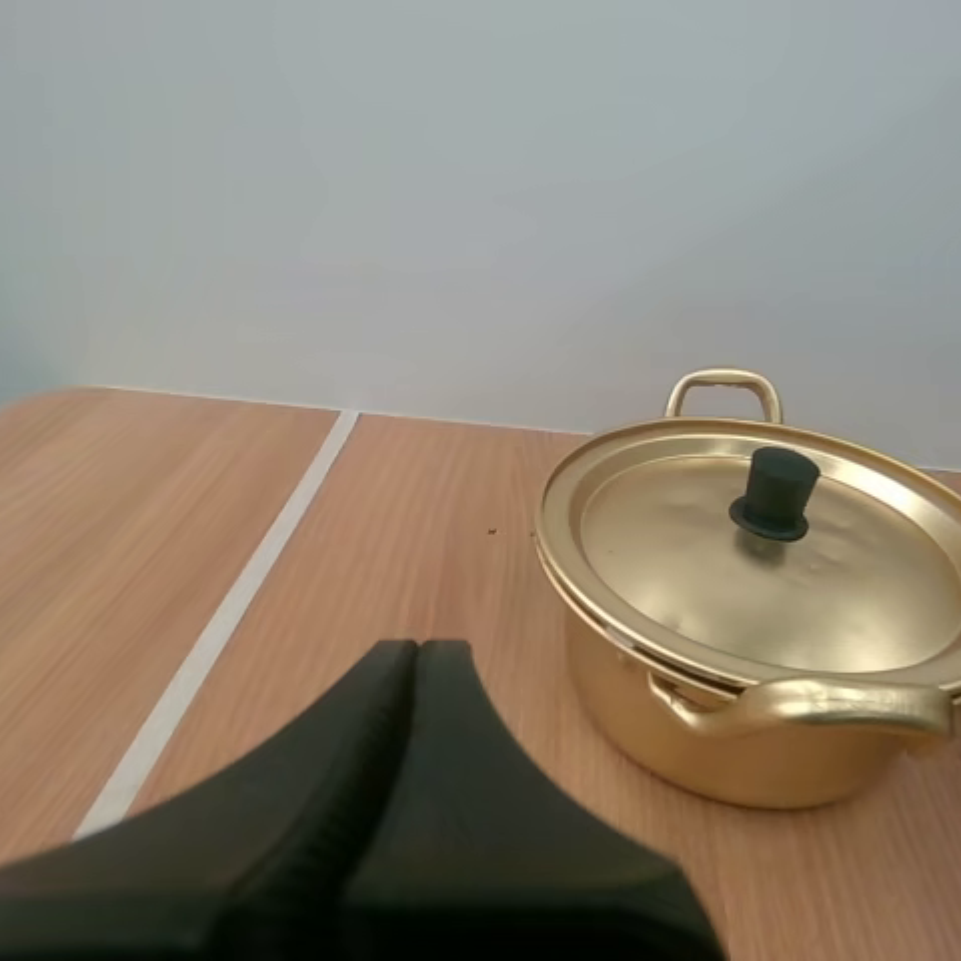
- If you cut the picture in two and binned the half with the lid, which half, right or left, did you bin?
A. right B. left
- A. right
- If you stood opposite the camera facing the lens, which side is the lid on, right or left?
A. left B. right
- A. left
